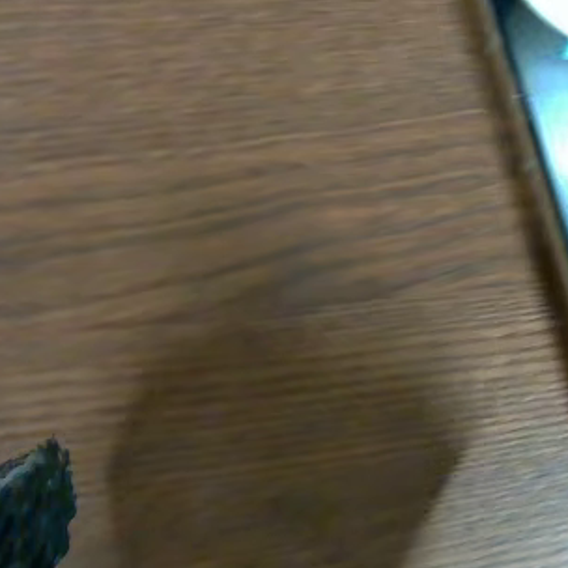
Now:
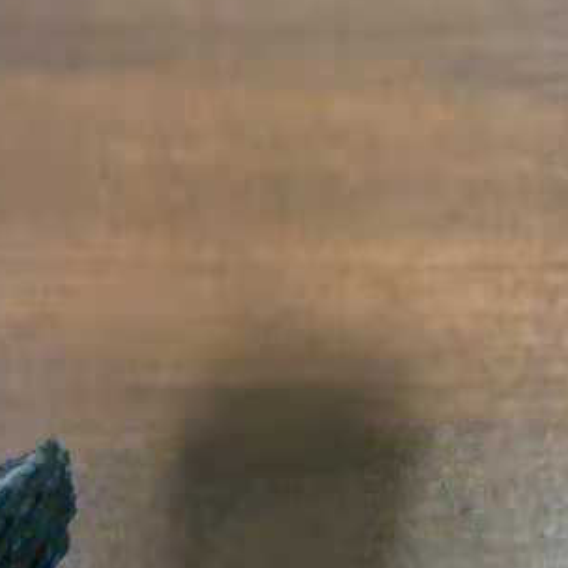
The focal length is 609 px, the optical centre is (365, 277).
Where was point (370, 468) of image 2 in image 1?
out of view
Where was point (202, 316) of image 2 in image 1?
out of view
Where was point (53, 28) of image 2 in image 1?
out of view
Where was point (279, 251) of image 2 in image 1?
out of view
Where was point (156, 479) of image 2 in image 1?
out of view
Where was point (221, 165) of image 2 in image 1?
out of view
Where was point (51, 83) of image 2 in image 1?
out of view
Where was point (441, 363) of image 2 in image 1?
out of view
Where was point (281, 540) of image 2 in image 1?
out of view
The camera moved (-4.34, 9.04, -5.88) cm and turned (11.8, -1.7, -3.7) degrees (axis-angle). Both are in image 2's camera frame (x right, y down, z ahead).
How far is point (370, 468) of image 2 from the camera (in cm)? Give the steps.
Same point in image 1: out of view, so can't triangulate
Depth by eye ≈ 12.9 cm
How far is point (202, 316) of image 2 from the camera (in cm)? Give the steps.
Same point in image 1: out of view, so can't triangulate
Depth by eye ≈ 13.6 cm
